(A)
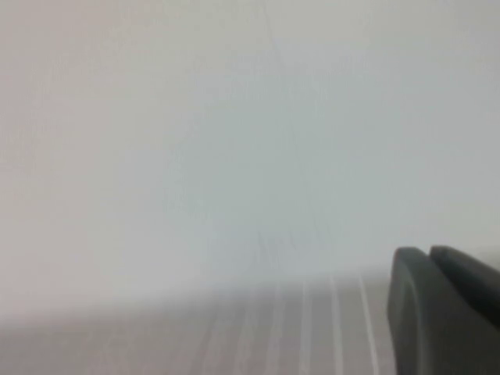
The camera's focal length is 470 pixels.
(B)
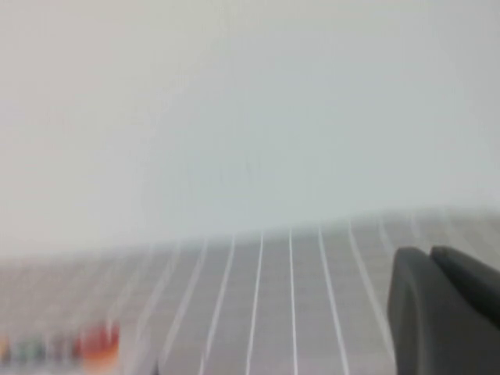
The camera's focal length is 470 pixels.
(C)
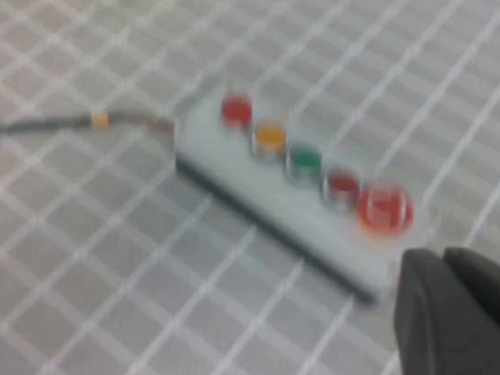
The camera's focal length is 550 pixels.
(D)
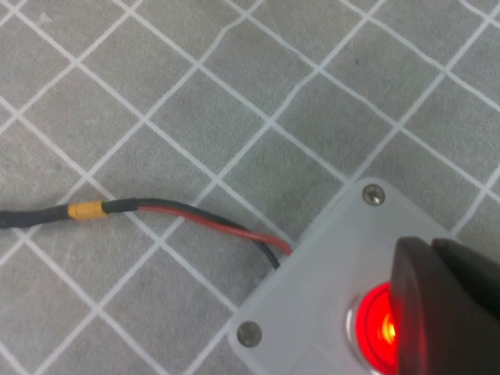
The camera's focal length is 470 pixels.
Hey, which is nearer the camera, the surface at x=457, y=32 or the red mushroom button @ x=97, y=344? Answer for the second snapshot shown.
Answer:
That's the red mushroom button @ x=97, y=344.
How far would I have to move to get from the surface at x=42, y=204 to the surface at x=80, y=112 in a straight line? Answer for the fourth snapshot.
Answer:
Somewhere around 5 cm.
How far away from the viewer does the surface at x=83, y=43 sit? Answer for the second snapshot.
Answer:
71 cm from the camera.
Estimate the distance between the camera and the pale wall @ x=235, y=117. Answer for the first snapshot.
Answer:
Maybe 71 cm.
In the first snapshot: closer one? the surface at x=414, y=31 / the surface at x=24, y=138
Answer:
The surface at x=414, y=31 is in front.
